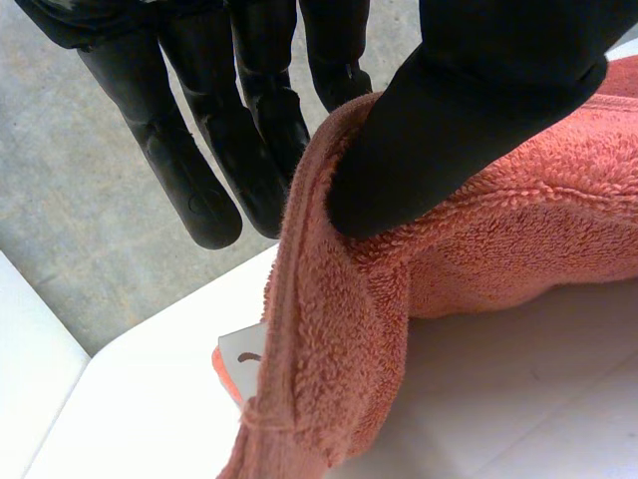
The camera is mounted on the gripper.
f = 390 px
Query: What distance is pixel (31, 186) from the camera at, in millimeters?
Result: Approx. 578 mm
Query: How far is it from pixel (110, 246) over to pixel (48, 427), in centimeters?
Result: Approx. 27.0 cm
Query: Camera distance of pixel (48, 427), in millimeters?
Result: Approx. 457 mm
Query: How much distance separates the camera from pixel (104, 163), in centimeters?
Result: Approx. 59.8 cm
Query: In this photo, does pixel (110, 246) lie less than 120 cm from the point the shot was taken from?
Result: Yes
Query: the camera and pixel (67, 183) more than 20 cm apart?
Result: Yes
